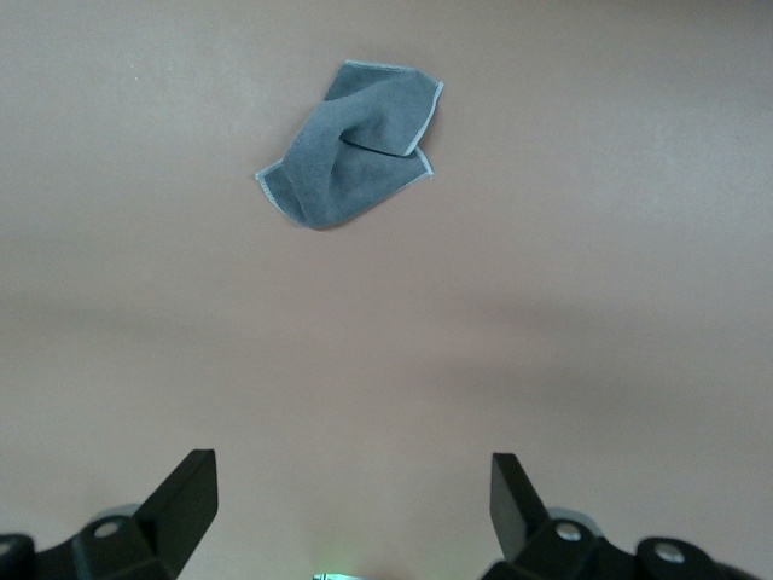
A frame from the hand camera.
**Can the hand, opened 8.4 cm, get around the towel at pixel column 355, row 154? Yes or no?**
No

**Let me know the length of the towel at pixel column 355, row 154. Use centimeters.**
21 cm

